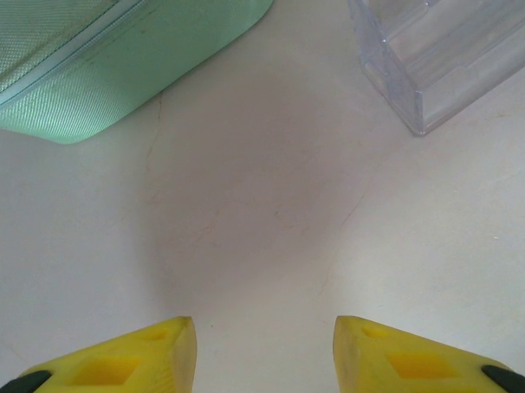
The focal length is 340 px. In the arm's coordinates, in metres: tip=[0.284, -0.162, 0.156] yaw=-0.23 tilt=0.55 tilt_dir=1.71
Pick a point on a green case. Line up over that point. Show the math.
Green case: pixel (111, 61)
Spot straight below the gripper: (310, 270)
Error right in the picture ≈ -0.106 m
Error up in the picture ≈ 0.129 m
Picture right, in the arm's axes = (cos(yaw), sin(yaw)) = (cos(-0.23), sin(-0.23)) = (0.974, -0.228)
Picture up, in the arm's axes = (-sin(yaw), cos(yaw)) = (0.228, 0.974)
Move = error right × picture right + error up × picture up = -0.106 × (0.974, -0.228) + 0.129 × (0.228, 0.974) = (-0.074, 0.150) m
Target = tip + move = (0.284, -0.162) + (-0.074, 0.150) = (0.210, -0.012) m
Length of the move = √((-0.074)² + 0.150²) = 0.167 m
Already lined up (within 0.02 m)? 0.167 ≥ 0.02, so no
